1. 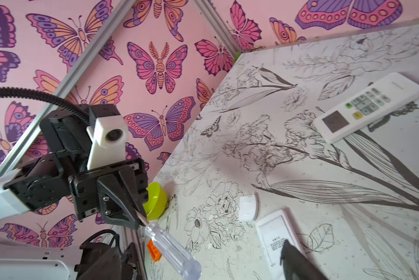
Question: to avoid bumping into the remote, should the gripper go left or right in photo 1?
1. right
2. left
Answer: 2

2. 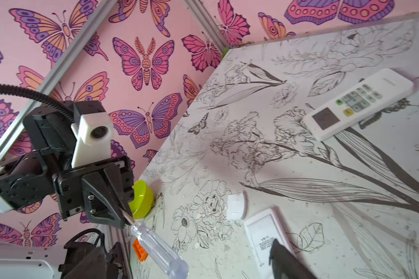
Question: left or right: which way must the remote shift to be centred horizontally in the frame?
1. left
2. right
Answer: 1

